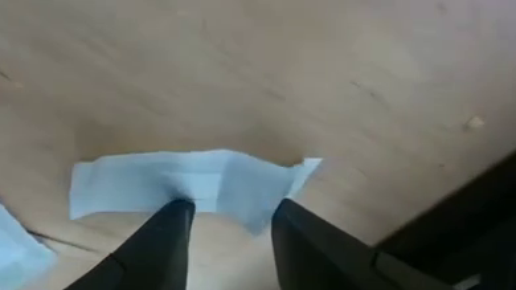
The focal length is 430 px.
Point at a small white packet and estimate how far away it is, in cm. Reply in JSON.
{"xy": [234, 184], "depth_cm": 9.6}
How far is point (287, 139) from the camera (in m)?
0.085
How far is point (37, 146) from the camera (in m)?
0.077
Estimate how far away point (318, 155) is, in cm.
9.1
